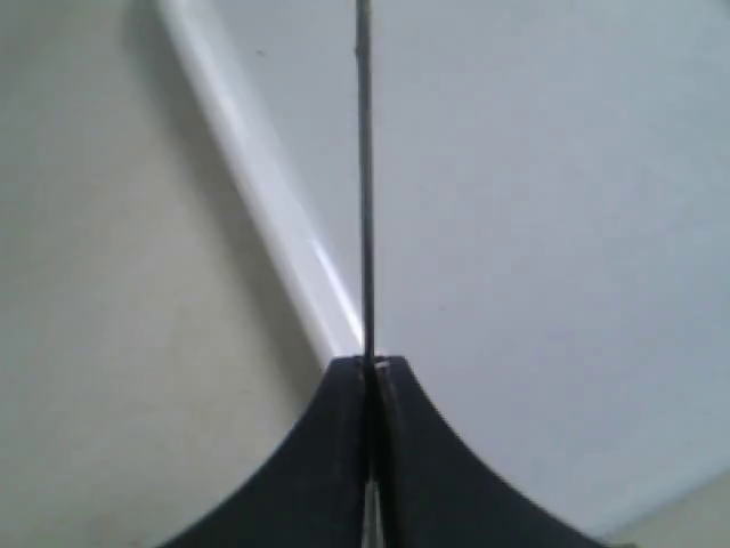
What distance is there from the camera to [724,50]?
0.189 meters

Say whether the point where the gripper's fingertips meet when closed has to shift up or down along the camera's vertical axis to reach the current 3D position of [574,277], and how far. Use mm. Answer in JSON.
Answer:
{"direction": "up", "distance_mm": 22}

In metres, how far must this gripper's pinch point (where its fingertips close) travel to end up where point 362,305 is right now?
0.072

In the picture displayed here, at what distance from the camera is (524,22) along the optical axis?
200 millimetres

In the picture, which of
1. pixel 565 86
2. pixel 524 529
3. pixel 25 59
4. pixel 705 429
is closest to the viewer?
pixel 524 529

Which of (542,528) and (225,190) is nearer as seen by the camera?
(542,528)

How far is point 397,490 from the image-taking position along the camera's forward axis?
0.231ft

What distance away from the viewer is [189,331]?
198 mm

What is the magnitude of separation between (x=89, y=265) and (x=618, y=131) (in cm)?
19.2

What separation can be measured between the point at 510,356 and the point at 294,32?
0.461ft

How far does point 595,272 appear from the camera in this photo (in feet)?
0.599

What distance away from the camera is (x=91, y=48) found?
223mm

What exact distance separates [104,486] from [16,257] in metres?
0.090

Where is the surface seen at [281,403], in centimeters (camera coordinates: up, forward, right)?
(-5.2, 18.9, -2.8)

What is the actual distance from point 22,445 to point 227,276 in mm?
92

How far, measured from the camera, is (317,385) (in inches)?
7.43

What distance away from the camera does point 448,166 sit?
0.195 meters

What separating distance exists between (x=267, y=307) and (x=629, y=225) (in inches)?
4.85

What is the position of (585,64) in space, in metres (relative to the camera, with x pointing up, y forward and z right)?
(0.063, 0.195, 0.076)

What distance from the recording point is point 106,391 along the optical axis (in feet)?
0.650

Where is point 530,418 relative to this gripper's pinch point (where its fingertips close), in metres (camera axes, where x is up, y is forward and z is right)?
(-0.021, 0.058, 0.051)

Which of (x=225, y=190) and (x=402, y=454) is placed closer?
(x=402, y=454)

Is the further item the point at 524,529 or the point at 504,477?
the point at 504,477

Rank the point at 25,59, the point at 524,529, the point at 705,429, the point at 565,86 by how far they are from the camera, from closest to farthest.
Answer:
the point at 524,529 → the point at 705,429 → the point at 565,86 → the point at 25,59

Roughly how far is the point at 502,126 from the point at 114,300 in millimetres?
151

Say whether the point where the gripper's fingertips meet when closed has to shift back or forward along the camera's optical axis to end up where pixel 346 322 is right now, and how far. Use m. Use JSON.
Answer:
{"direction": "forward", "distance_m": 0.071}

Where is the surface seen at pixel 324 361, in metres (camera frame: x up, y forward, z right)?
(-0.038, 0.187, -0.013)
